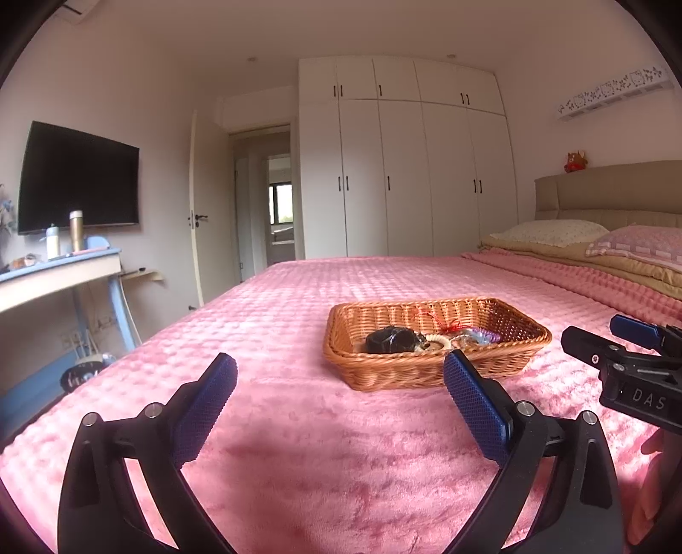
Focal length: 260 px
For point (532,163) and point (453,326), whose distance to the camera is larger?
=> point (532,163)
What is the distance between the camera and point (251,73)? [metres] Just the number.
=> 2.08
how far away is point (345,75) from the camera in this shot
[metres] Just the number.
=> 1.90
